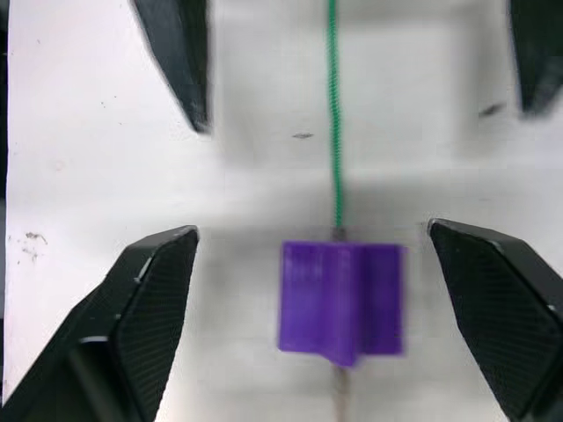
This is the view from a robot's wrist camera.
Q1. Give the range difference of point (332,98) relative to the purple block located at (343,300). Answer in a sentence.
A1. The depth of point (332,98) minus the depth of the purple block located at (343,300) comes out to 2.9 cm.

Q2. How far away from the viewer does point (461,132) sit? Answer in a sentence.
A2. In camera coordinates, point (461,132) has a depth of 10.9 cm.

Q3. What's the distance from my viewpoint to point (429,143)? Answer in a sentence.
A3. Judging by eye, point (429,143) is 10.9 cm from the camera.

